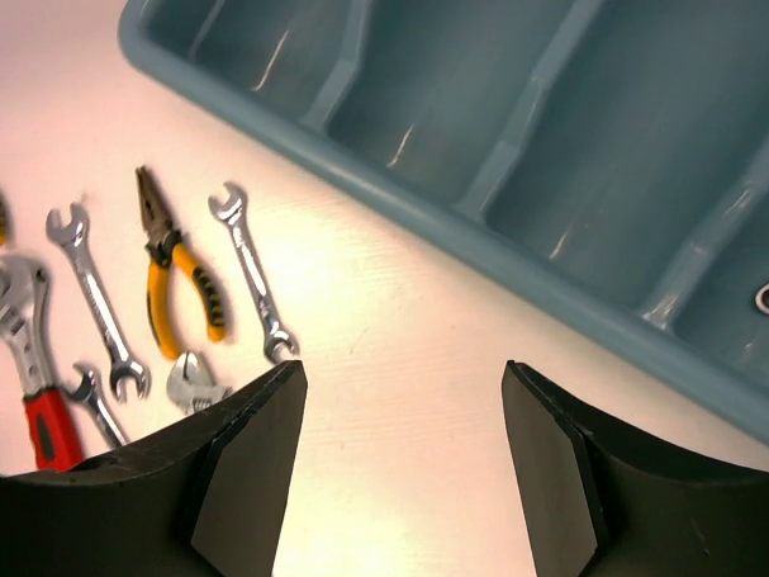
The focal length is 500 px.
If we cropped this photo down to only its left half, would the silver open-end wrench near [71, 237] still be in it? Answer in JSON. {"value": "yes"}
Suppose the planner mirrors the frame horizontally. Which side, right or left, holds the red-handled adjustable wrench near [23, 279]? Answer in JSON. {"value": "right"}
